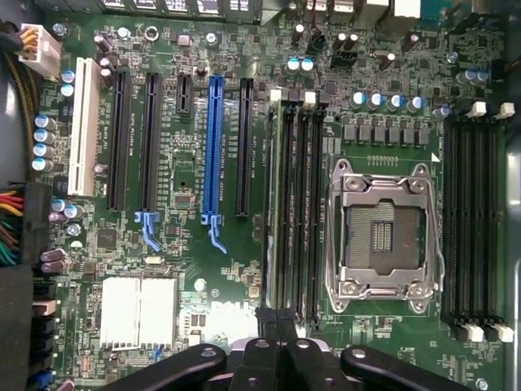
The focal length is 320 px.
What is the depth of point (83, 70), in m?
0.199
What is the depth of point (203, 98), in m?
0.218
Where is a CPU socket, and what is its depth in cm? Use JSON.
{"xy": [383, 244], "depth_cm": 21.9}
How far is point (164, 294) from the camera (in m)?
0.203
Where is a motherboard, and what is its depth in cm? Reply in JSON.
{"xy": [242, 167], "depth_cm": 21.5}
